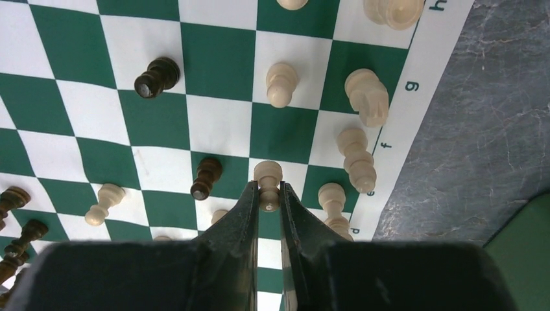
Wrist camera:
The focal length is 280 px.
Tell me the distance from the viewpoint to the point at (x=77, y=231).
Answer: The photo places the point at (x=77, y=231) at a depth of 226 mm.
What's the length of the vector from the point at (x=362, y=50) to the point at (x=77, y=231)?
Answer: Measured in 3D, the distance from the point at (x=362, y=50) to the point at (x=77, y=231) is 250 mm.
Along the viewing direction, how far away is the point at (x=397, y=184)?
Answer: The point at (x=397, y=184) appears at a camera distance of 181 mm.
I need the actual distance from the point at (x=325, y=113) to the point at (x=397, y=184), not the on-screen one.
Answer: Straight-line distance, the point at (x=325, y=113) to the point at (x=397, y=184): 71 mm.
